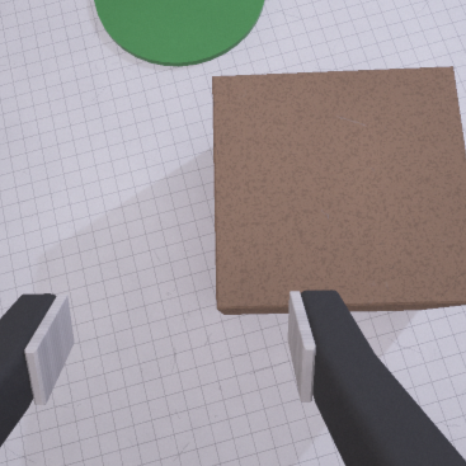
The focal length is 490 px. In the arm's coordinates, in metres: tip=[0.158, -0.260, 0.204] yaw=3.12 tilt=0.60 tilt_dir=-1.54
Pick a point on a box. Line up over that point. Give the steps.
Box: pixel (343, 191)
Where the gripper would land if lowered vertically: (215, 324)
Gap right in the picture ≈ 0.052 m
Gap up in the picture ≈ 0.046 m
Picture right, in the arm's axes = (cos(yaw), sin(yaw)) = (cos(3.12), sin(3.12)) = (-1.000, 0.022)
Picture up, in the arm's axes = (-sin(yaw), cos(yaw)) = (-0.022, -1.000)
Move = gap right × picture right + gap up × picture up = 0.052 × (-1.000, 0.022) + 0.046 × (-0.022, -1.000) = (-0.053, -0.045) m
Goal = tip + move = (0.158, -0.260) + (-0.053, -0.045) = (0.105, -0.305) m
Length of the move = √((-0.053)² + (-0.045)²) = 0.070 m
Already lined up (within 0.02 m)? 0.070 ≥ 0.02, so no
